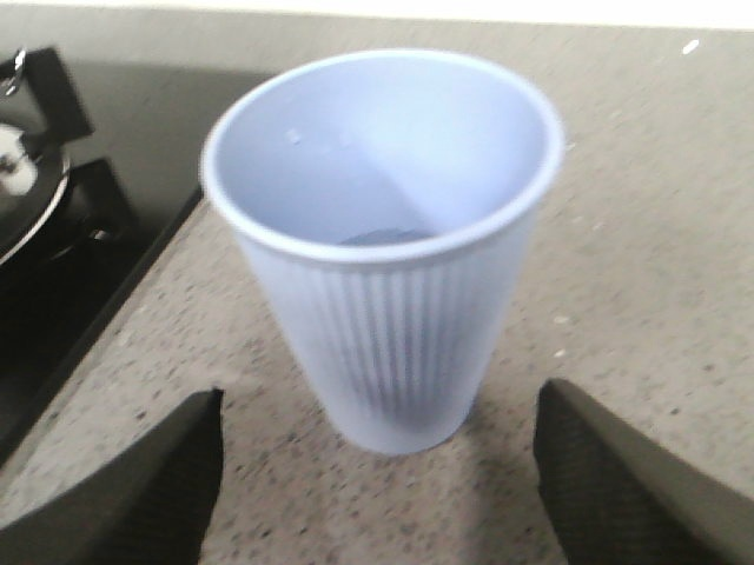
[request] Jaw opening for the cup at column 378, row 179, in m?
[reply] 0.076 meters
